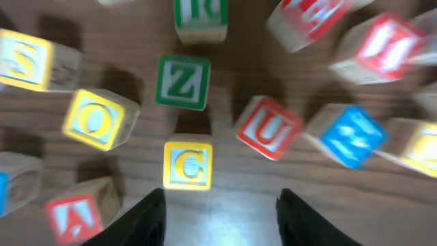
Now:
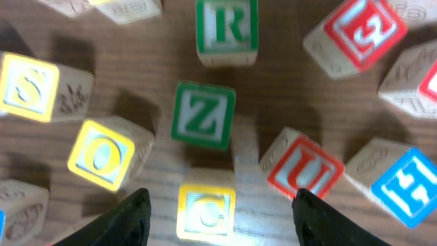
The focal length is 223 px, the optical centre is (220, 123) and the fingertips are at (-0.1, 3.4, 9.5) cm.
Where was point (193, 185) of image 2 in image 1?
[176, 142]
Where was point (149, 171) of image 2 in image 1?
[136, 138]
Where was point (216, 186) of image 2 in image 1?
[195, 142]
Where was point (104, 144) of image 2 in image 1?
[96, 110]
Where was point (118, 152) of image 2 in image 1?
[109, 116]
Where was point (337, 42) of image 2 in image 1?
[291, 18]
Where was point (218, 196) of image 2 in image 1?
[197, 151]
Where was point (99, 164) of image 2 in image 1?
[92, 127]
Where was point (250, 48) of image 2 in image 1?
[220, 23]
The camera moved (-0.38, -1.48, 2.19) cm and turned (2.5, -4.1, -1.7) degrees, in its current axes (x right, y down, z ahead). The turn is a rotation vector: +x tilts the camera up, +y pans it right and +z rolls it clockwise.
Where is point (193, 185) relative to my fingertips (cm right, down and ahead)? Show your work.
Same point in image 1: (176, 142)
Lens distortion: small
Without the rotation = (176, 142) rotated by (-2.5, 4.1, 1.7) degrees = (192, 150)
Disparity in y = 150 - 185 = -35 px
Pixels from centre = 150 - 123 = 27 px
Depth = (focal length × move down - pixels from centre × move ahead) / disparity = (223 × (-1.48) - 27 × 2.19) / (-35) = (-330.04 - 59.13) / (-35) = -389.17 / (-35) = 11.1 cm
Right of the camera = (x - centre x) × depth / focal length = (193 - 220) × 11.1 / 223 = -1.3 cm
Down from the camera = (y - centre y) × depth / focal length = (185 - 123) × 11.1 / 223 = 3.1 cm
From the fingertips = (right, down, depth) - fingertips = (-1.3, 3.1, 11.1) - (-0.1, 3.4, 9.5) = (-1.2, -0.3, 1.6) cm
Between the fingers? no
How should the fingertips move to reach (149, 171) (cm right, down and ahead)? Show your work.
Same point in image 1: (136, 138)
Lens distortion: small
Without the rotation = (136, 138) rotated by (-2.5, 4.1, 1.7) degrees = (153, 145)
Disparity in y = 145 - 171 = -26 px
Pixels from centre = 145 - 123 = 22 px
Depth = (focal length × move down - pixels from centre × move ahead) / disparity = (223 × (-1.48) - 22 × 2.19) / (-26) = (-330.04 - 48.18) / (-26) = -378.22 / (-26) = 14.5 cm
Right of the camera = (x - centre x) × depth / focal length = (149 - 220) × 14.5 / 223 = -4.6 cm
Down from the camera = (y - centre y) × depth / focal length = (171 - 123) × 14.5 / 223 = 3.1 cm
From the fingertips = (right, down, depth) - fingertips = (-4.6, 3.1, 14.5) - (-0.1, 3.4, 9.5) = (-4.5, -0.3, 5.0) cm
Between the fingers? no
